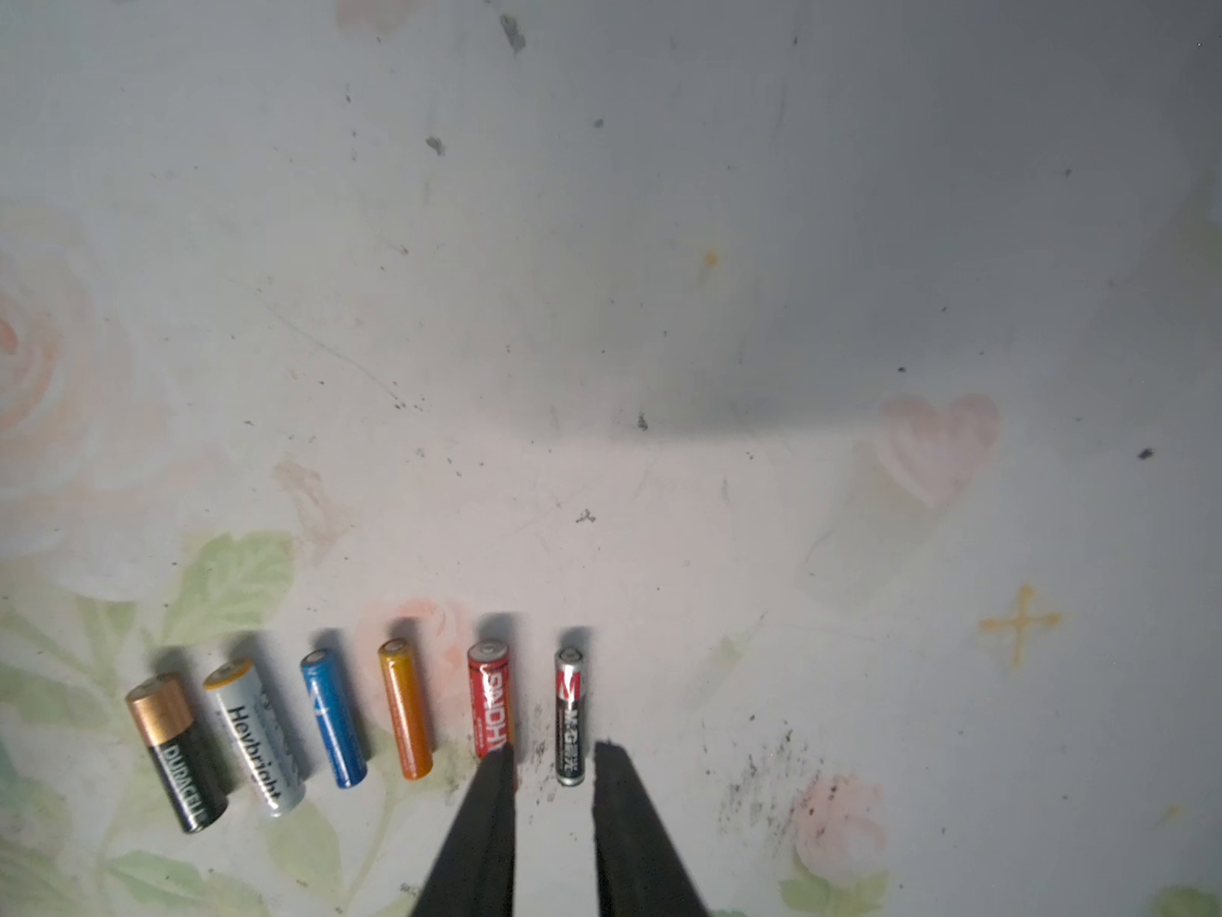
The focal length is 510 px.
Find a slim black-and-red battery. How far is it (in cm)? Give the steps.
Position in the image: (567, 660)
Endpoints: (569, 646), (569, 785)
Apparent span = 785 - 646 = 139 px
Real span: about 4.5 cm
Depth = focal length * real span / apparent span = 510 * 4.5 / 139 = 16.5 cm
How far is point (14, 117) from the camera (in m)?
0.14
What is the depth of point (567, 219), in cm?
14.5
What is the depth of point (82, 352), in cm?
15.1
